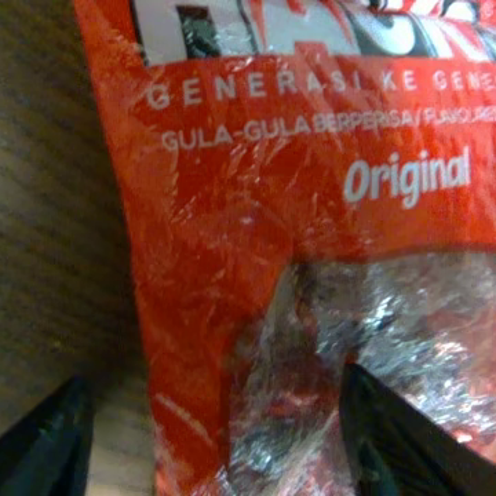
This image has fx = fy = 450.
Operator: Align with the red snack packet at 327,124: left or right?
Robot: For the red snack packet at 327,124, it's right.
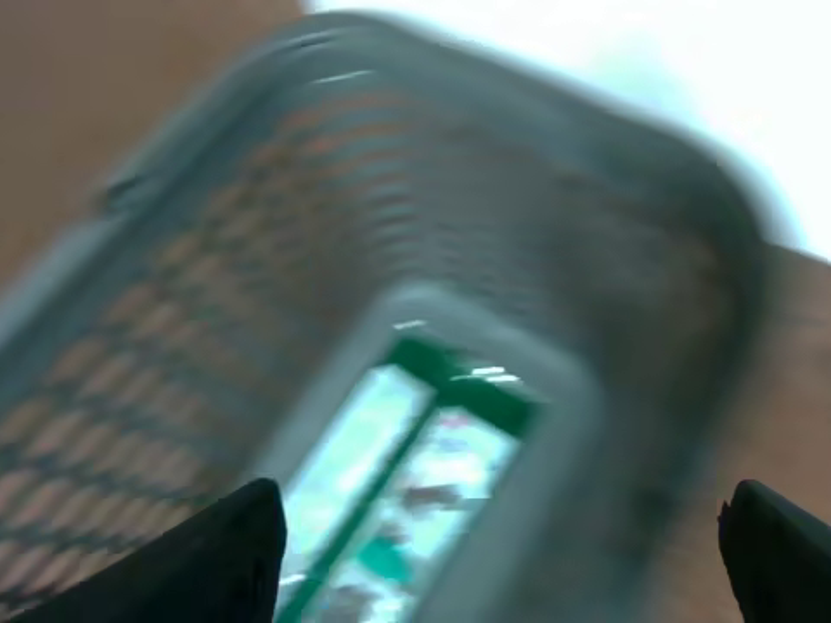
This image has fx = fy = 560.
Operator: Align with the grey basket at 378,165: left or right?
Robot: For the grey basket at 378,165, it's left.
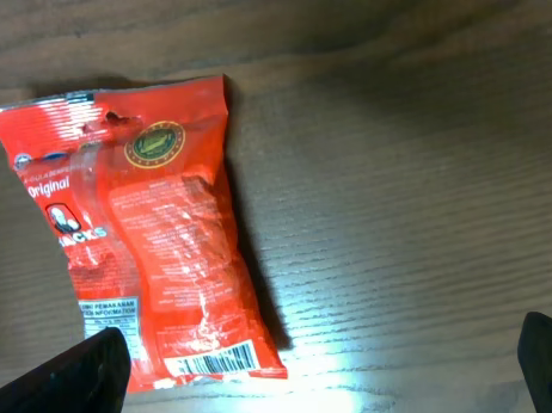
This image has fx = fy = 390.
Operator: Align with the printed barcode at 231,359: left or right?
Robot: For the printed barcode at 231,359, it's left.
